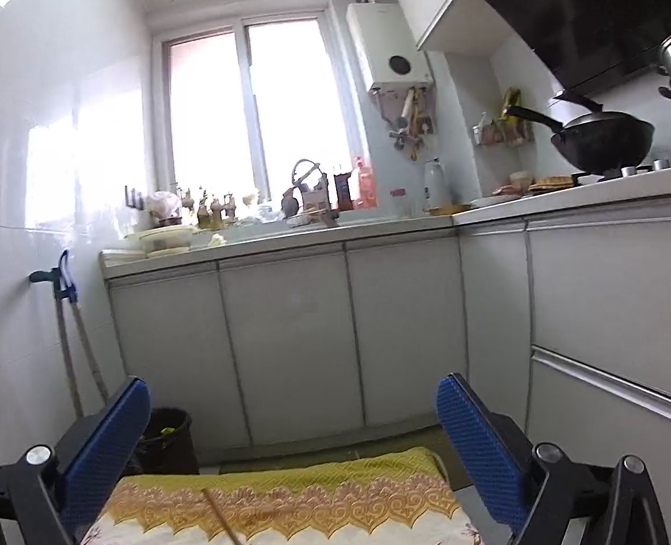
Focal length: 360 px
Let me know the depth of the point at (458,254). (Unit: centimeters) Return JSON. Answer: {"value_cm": 119.6}
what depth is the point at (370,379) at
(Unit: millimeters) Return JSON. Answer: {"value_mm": 1175}
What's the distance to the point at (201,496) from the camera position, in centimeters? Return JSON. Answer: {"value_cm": 50.7}
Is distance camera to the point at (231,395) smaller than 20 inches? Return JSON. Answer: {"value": false}
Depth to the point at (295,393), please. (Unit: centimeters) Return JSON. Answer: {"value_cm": 113.8}
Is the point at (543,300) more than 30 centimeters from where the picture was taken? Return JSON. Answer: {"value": true}
